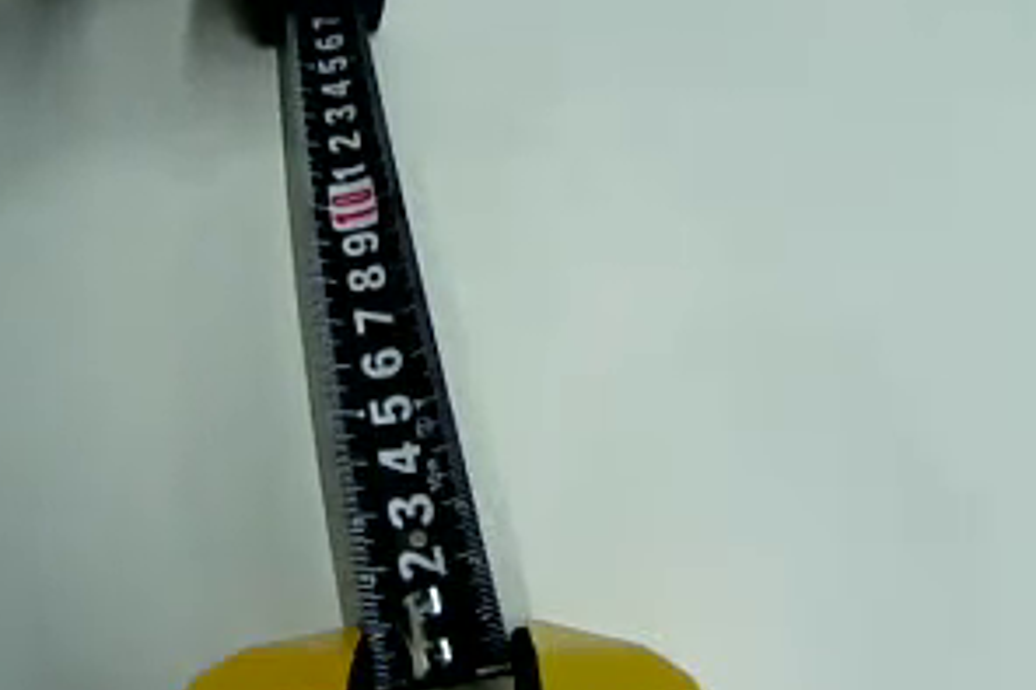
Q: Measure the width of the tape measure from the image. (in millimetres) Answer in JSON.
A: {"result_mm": 25}
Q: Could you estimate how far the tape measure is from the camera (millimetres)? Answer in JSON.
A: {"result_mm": 129}
